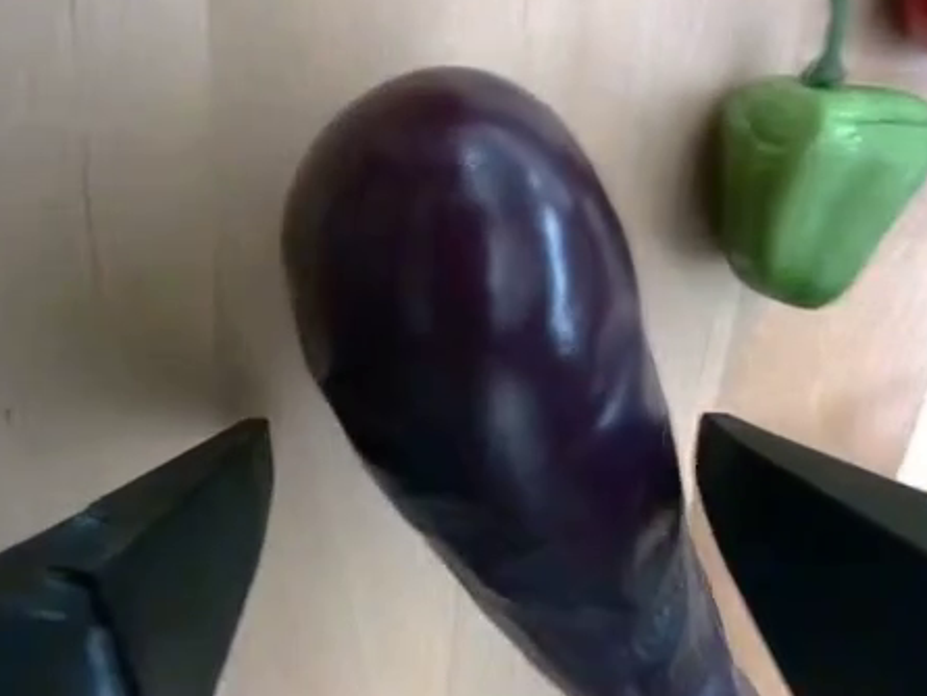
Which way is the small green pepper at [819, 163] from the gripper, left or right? right
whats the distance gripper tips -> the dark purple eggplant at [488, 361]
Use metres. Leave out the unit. 0.045
